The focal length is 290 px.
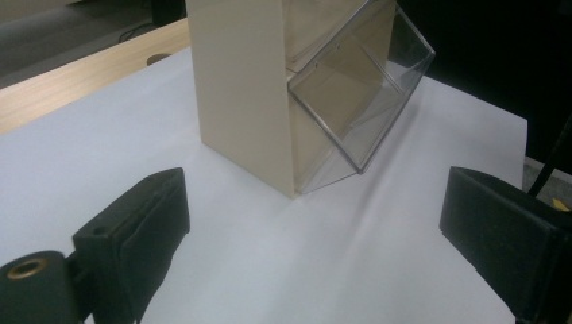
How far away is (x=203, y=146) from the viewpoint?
1.069ft

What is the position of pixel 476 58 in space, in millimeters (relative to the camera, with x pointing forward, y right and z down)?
(1025, 672, -365)

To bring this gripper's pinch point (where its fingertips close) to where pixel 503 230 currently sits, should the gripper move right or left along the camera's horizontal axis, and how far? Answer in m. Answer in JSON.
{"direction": "right", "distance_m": 0.044}

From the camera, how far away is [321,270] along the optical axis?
257 mm

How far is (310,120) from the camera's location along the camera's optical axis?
23.6 centimetres

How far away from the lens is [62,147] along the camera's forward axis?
11.72 inches

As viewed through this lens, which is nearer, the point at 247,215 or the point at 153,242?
the point at 153,242

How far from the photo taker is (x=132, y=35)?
165.7 centimetres

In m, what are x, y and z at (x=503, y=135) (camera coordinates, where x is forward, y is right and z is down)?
(0.422, 0.316, -0.039)

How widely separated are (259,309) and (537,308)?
20.0 centimetres

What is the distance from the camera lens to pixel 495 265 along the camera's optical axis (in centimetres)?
7.4

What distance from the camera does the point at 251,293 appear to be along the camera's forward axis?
0.236 m

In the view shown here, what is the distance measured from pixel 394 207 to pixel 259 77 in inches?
7.81

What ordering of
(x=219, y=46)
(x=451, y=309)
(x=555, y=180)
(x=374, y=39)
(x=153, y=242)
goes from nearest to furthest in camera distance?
(x=153, y=242) < (x=219, y=46) < (x=451, y=309) < (x=374, y=39) < (x=555, y=180)

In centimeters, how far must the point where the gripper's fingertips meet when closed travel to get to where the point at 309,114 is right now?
12.0

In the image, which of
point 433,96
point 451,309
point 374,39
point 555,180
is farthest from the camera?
point 555,180

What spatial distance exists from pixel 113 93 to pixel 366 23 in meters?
0.307

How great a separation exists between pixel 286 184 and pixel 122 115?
21.0 centimetres

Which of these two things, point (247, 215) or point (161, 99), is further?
point (161, 99)

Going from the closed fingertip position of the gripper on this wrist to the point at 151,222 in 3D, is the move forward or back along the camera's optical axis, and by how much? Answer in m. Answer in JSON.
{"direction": "back", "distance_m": 0.044}

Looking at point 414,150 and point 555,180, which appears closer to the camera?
point 414,150

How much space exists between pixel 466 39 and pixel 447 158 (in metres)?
0.848

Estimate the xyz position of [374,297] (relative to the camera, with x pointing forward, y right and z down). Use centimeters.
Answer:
(24.9, 7.5, 11.5)

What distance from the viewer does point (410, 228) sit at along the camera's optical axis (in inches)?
11.73

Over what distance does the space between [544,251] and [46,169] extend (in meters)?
0.359

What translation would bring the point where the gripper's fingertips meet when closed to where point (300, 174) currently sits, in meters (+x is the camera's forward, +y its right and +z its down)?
(0.164, 0.004, 0.004)

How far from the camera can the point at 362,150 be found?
243 mm
